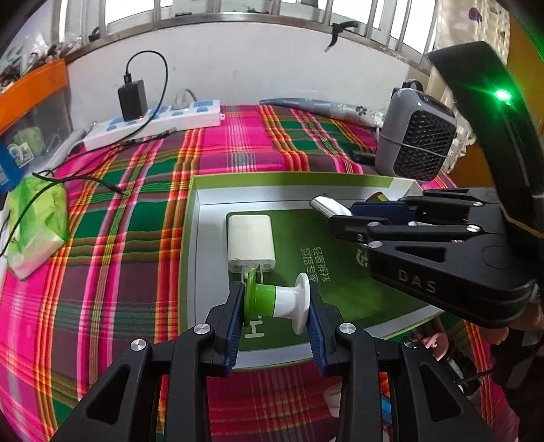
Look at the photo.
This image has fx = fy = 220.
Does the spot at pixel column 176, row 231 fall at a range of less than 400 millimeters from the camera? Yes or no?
yes

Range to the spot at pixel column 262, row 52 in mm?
roughly 403 millimeters

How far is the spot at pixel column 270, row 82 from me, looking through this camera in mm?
roughly 469 millimeters

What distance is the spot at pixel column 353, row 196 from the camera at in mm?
roughly 217 millimeters

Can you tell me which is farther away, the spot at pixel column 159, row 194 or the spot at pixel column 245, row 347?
the spot at pixel column 159, row 194

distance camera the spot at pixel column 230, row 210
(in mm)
roughly 193 millimeters

